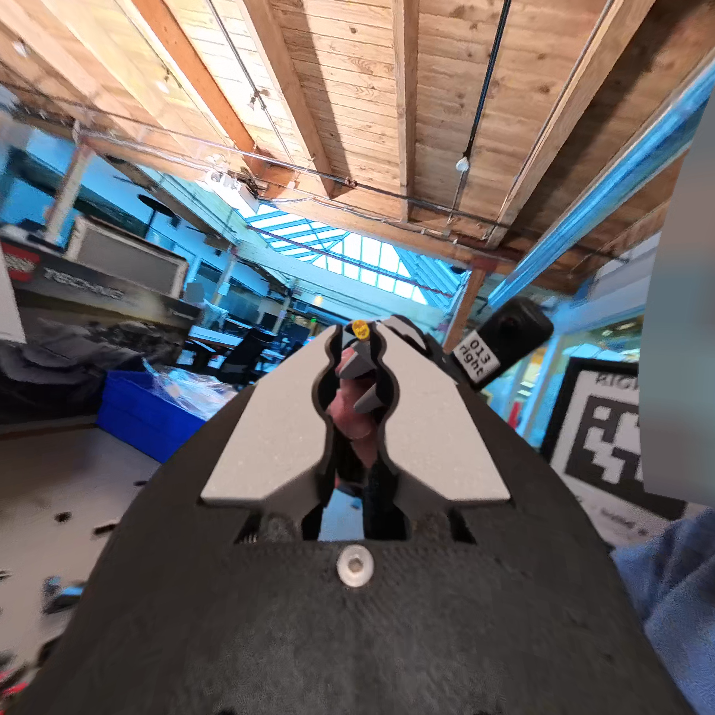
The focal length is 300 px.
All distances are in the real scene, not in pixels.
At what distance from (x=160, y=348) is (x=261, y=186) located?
16.567ft

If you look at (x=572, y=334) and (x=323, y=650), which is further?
(x=572, y=334)

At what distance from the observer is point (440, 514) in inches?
2.37

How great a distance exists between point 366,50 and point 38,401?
11.021 ft

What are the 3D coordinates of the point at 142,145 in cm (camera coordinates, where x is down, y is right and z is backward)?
(-337.2, -340.8, -476.2)

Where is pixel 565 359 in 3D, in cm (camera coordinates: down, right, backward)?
(2.1, 263.4, -380.6)

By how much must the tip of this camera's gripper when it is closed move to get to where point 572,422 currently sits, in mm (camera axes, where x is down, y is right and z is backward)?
(135, 393, -397)

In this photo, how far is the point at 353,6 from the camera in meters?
2.220

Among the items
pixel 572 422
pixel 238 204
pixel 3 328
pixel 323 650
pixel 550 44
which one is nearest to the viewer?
pixel 323 650

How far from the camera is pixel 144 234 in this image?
12.816 feet

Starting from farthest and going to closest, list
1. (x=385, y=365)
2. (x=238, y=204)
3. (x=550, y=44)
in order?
1. (x=238, y=204)
2. (x=550, y=44)
3. (x=385, y=365)

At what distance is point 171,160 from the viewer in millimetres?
4772

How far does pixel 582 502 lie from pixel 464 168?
3300mm

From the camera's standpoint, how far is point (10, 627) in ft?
0.732

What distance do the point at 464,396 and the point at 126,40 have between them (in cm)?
564.7

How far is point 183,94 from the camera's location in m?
3.903

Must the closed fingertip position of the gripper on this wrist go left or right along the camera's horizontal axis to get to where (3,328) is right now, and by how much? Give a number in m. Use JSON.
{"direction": "left", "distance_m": 0.357}

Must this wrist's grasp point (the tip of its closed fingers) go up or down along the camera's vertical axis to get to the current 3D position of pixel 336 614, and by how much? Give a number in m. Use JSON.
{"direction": "down", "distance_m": 0.053}

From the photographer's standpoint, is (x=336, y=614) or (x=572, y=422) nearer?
(x=336, y=614)

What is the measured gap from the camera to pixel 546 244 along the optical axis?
2678mm

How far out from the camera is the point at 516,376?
475.0cm

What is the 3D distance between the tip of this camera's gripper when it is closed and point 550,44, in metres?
3.037

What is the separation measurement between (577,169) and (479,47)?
140.2 centimetres

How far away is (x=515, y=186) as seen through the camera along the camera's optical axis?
10.425 feet

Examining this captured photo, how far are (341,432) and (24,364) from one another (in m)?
0.505

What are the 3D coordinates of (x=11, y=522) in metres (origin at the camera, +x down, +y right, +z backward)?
(0.166, -0.348, -0.301)

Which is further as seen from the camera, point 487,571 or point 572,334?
point 572,334
